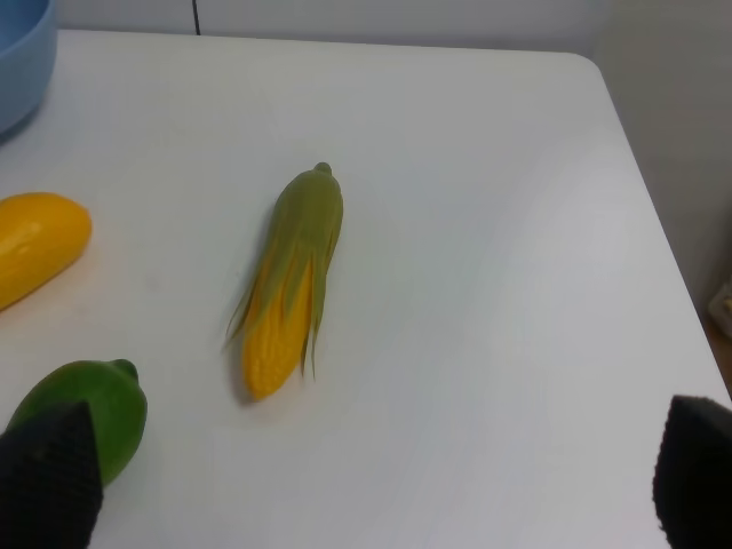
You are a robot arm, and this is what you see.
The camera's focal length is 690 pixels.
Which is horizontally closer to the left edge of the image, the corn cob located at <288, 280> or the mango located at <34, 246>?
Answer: the mango
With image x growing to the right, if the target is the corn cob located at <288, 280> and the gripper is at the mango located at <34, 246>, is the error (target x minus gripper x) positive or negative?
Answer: positive
